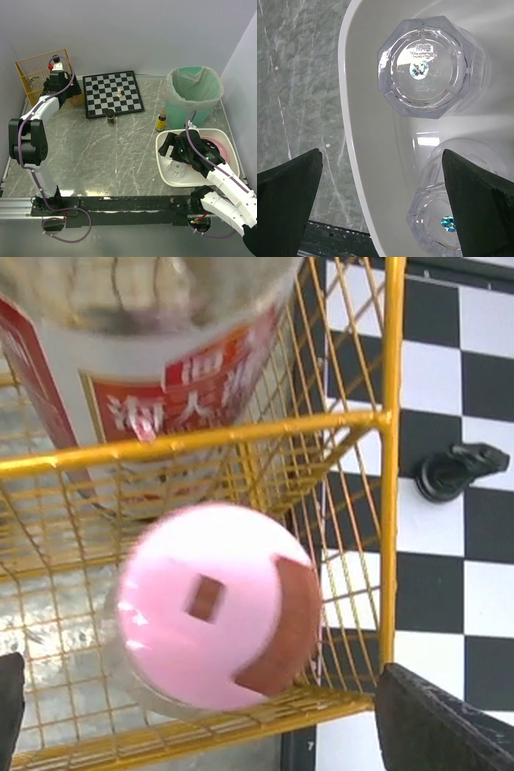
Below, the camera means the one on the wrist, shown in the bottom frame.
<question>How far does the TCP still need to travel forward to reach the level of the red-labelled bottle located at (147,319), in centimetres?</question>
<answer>It's 2.2 centimetres.</answer>
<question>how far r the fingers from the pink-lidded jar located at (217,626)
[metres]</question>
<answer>0.034 metres.</answer>
